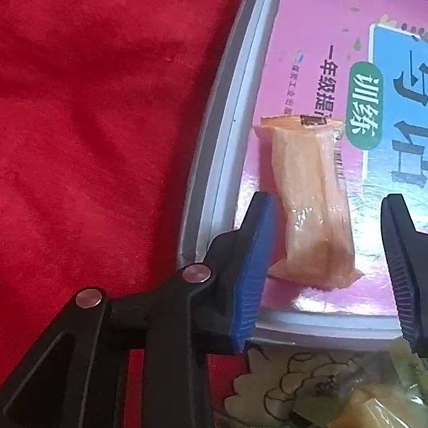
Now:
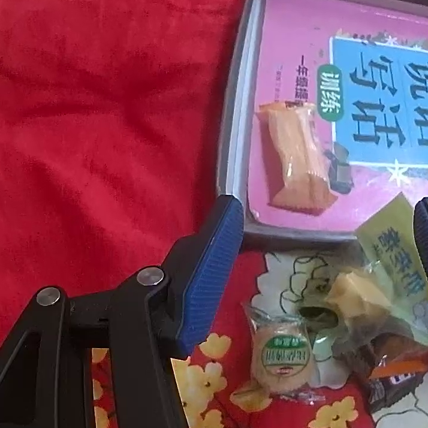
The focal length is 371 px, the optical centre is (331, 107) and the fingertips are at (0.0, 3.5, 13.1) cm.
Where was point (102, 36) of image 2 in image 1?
out of view
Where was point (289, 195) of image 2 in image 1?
[293, 264]
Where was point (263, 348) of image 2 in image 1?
out of view
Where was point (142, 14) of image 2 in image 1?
out of view
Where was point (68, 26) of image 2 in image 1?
out of view
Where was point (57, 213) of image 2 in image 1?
out of view
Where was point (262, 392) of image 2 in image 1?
out of view
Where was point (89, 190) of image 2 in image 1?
[7, 218]
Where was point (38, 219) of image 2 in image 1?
out of view
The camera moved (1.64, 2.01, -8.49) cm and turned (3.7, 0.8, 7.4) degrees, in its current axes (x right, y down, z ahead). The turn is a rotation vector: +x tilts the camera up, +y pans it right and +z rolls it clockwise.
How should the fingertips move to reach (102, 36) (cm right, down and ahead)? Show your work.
Match in image 1: out of view, so can't triangulate
Estimated depth ~ 23.9 cm
Right of the camera ~ -17.4 cm
Down from the camera ~ -5.5 cm
From the fingertips = (right, down, depth) - fingertips = (-17.4, -5.5, 23.9) - (0.0, 3.5, 13.1) = (-17.4, -9.0, 10.8) cm
Between the fingers? no
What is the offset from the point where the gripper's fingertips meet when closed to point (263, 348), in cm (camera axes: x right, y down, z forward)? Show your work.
Match in image 1: out of view, so can't triangulate
Estimated depth ~ 15.8 cm
Right of the camera ~ -3.5 cm
Down from the camera ~ 12.3 cm
From the fingertips = (right, down, depth) - fingertips = (-3.5, 12.3, 15.8) - (0.0, 3.5, 13.1) = (-3.5, 8.8, 2.7) cm
Between the fingers? no
